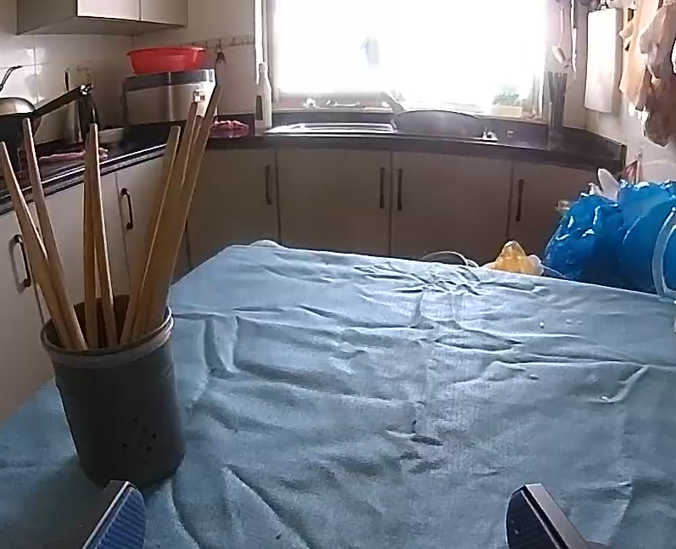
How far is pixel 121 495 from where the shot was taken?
97 millimetres

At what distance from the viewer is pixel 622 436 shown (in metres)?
0.34

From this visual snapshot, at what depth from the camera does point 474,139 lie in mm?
1536

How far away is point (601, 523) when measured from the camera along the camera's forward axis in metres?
0.26

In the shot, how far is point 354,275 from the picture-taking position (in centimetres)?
63.6

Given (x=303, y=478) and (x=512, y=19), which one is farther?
(x=512, y=19)

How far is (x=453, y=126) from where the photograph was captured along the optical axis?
5.168ft

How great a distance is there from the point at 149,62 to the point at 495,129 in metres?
1.36

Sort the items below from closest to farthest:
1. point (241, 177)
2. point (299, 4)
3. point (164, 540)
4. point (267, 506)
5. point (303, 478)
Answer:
point (164, 540)
point (267, 506)
point (303, 478)
point (241, 177)
point (299, 4)

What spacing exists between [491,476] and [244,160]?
1509 millimetres

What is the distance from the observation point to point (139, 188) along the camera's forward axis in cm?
150.1

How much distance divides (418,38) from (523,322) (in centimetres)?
180.3

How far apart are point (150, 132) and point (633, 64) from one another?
4.902 ft

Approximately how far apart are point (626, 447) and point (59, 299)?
404 mm

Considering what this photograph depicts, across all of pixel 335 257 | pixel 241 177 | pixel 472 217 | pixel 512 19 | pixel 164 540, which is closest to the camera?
pixel 164 540

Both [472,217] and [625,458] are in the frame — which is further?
[472,217]

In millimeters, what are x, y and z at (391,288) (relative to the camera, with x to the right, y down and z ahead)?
(62, 16, 601)

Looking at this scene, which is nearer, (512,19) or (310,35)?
(512,19)

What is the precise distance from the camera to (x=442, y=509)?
0.28 metres

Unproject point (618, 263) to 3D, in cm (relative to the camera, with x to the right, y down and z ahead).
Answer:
(46.8, -3.1, 78.2)

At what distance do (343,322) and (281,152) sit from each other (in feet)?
4.01

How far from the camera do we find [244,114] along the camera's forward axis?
2.15m

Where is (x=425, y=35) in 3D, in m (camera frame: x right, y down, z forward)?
(0.360, -1.000, 1.982)
